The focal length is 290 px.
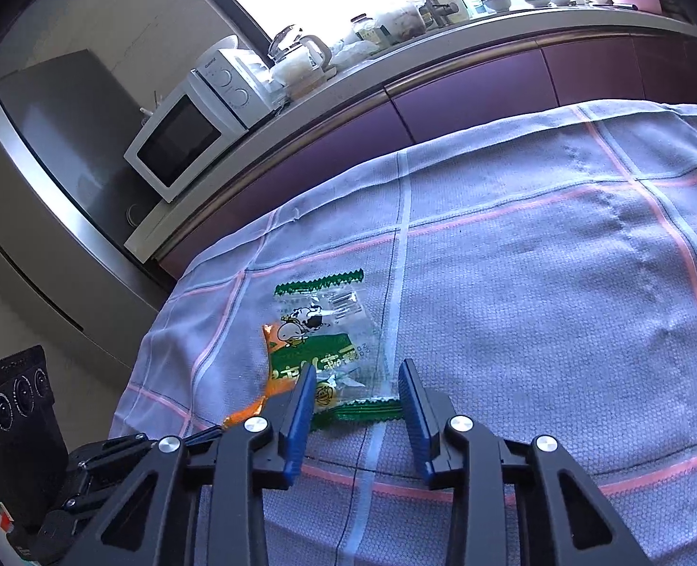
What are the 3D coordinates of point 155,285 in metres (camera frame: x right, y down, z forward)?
(-0.562, -0.001, 0.714)

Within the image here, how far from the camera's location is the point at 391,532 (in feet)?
0.26

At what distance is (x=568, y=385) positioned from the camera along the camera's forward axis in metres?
0.08

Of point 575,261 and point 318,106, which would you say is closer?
point 575,261

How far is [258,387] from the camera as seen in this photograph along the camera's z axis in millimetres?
174

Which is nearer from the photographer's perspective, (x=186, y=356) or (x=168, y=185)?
(x=186, y=356)

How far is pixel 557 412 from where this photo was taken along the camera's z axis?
0.255ft

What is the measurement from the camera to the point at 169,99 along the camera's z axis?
0.55 m

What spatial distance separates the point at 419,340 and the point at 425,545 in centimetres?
9.3

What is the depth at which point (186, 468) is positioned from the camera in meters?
0.06

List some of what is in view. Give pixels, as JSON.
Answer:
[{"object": "steel fridge", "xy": [43, 170]}]

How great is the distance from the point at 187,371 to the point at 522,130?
13.50 inches

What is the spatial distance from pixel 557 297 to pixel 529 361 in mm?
32

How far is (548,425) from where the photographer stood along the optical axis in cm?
7.7

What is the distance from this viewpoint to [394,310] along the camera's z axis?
154 mm

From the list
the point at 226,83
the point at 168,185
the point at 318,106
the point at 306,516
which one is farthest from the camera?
the point at 168,185

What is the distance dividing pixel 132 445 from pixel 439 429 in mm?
185

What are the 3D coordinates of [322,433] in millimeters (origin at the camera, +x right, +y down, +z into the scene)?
(-13, 72, 127)
